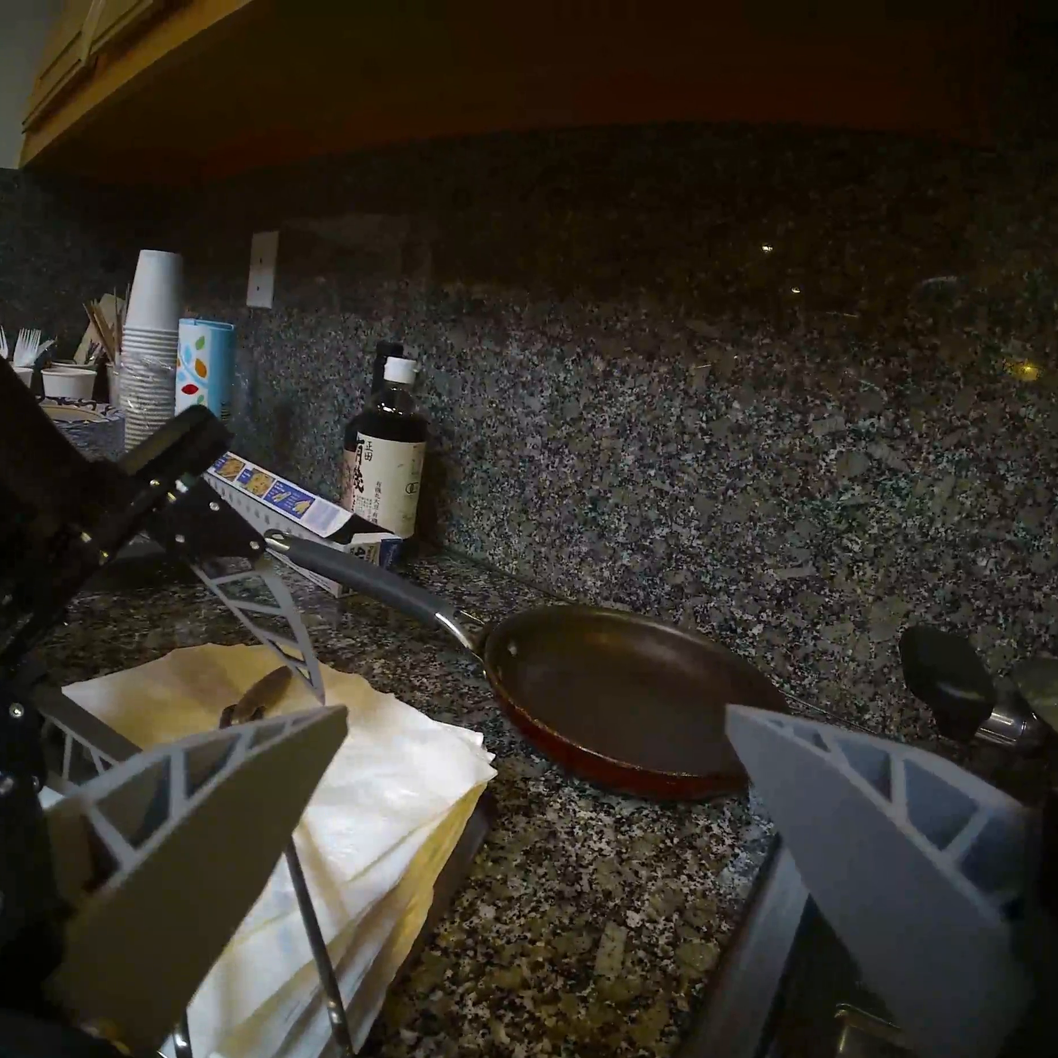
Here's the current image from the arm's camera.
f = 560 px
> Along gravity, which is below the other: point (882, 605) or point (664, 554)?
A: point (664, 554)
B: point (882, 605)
A
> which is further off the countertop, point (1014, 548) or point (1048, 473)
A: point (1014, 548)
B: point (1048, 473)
B
